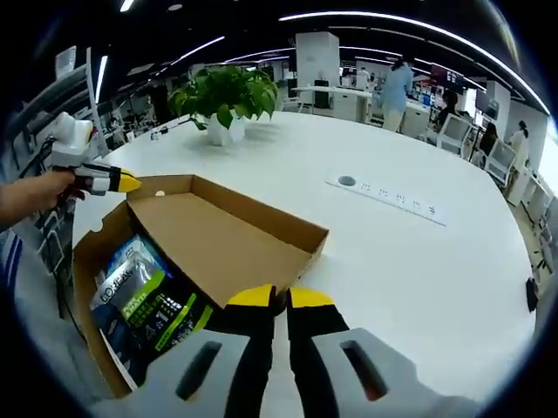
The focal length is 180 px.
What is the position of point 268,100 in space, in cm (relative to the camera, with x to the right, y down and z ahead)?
(-3.5, -34.4, 53.0)

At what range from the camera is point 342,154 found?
501 millimetres

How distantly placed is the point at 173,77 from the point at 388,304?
7.100 metres

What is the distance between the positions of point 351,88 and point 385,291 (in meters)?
5.430

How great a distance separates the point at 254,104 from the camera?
0.524 meters

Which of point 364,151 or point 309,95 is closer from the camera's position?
point 364,151

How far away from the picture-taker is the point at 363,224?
11.46 inches

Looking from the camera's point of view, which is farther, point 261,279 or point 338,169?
point 338,169

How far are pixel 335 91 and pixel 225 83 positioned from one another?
9.070 feet

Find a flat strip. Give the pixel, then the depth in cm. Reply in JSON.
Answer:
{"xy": [388, 193], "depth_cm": 35.0}

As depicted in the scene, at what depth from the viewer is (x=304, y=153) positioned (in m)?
0.509

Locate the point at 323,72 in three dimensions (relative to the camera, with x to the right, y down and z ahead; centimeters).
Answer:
(128.5, -388.8, 422.4)

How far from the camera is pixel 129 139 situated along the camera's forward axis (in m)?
1.028

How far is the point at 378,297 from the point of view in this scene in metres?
0.191

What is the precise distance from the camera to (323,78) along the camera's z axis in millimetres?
4324

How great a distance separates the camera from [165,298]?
14.0 centimetres

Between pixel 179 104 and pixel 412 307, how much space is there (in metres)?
0.744
